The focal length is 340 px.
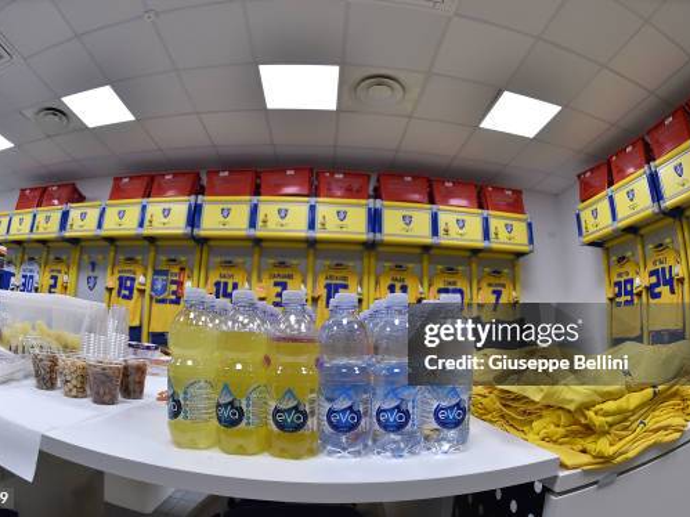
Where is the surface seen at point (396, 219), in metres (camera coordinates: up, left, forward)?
(0.38, -0.48, 3.33)

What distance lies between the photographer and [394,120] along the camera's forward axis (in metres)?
3.09

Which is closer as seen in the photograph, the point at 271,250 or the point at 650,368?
the point at 650,368

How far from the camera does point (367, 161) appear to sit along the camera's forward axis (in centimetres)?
365

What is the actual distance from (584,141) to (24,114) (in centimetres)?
525

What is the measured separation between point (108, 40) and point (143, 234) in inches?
67.8

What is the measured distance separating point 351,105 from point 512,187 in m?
2.09

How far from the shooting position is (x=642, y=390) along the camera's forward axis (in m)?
0.75

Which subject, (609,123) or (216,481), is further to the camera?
(609,123)

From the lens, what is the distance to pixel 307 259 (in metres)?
3.60

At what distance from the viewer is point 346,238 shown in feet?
10.7

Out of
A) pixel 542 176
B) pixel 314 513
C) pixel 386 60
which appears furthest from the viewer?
pixel 542 176

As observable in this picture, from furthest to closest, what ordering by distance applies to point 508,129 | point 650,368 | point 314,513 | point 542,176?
point 542,176 → point 508,129 → point 650,368 → point 314,513

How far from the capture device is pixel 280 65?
2598 mm

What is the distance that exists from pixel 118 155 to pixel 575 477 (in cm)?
453

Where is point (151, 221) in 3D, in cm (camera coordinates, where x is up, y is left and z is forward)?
(38, 200, 345)

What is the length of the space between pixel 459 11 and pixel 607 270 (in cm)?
256

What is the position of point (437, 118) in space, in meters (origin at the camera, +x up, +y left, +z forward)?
(1.22, -0.80, 3.02)

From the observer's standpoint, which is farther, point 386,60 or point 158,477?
point 386,60

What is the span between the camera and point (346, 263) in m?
3.57

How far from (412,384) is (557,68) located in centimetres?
285

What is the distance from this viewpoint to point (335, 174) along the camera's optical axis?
11.5 feet

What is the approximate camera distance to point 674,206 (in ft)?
8.26
